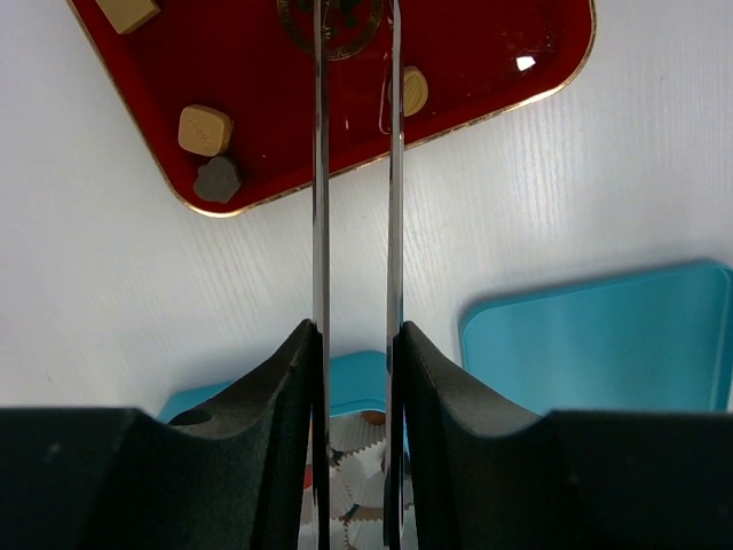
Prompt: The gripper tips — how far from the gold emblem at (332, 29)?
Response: Around 17.4 cm

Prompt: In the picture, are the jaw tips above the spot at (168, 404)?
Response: Yes

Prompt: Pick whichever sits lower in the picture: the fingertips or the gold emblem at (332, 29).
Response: The fingertips

